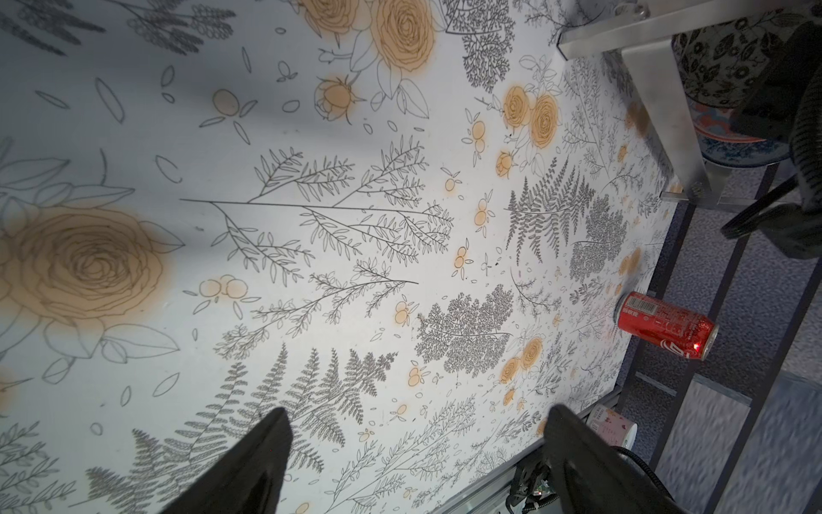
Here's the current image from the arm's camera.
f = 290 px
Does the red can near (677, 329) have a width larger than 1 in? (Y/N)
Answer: Y
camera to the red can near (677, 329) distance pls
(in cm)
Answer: Its depth is about 42.0 cm.
